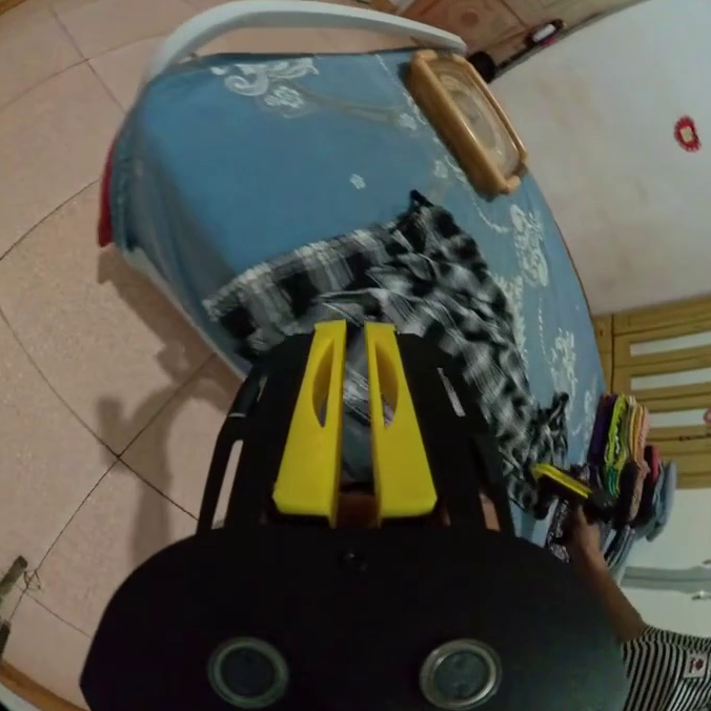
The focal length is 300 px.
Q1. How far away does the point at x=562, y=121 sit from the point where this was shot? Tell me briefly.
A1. About 1762 mm.

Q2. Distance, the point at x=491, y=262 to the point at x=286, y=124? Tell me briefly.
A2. Roughly 539 mm.

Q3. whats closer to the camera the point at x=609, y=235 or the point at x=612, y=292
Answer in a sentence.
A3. It's the point at x=609, y=235.

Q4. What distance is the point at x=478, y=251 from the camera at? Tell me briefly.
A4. 520 mm.

